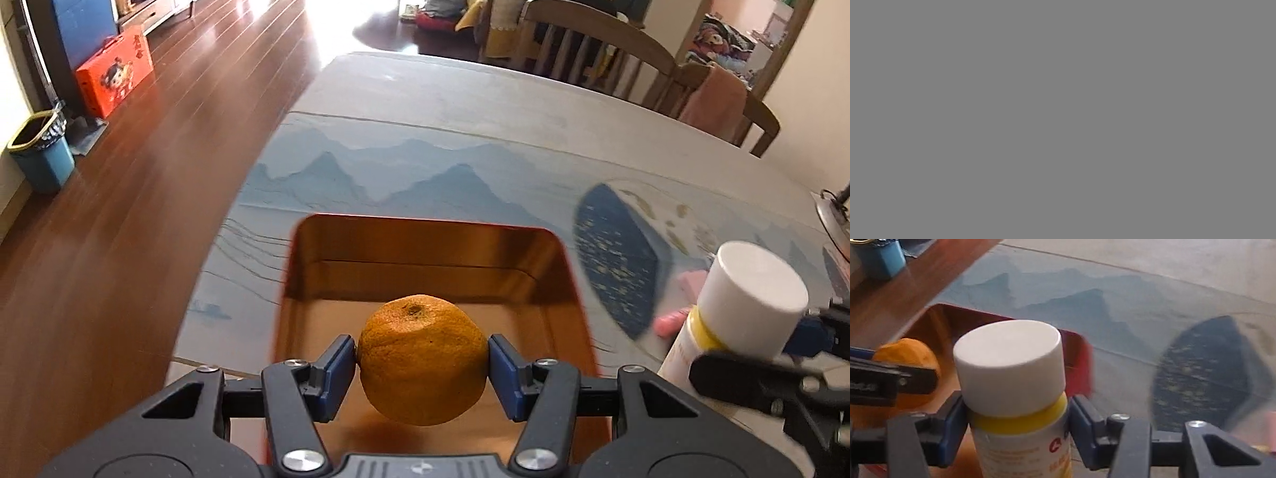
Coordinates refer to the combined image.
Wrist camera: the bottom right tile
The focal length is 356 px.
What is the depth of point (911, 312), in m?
1.71
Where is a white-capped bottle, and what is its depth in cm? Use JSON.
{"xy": [1022, 421], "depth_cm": 11.1}
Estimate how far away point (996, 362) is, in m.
0.11
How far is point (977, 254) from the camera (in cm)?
198.4
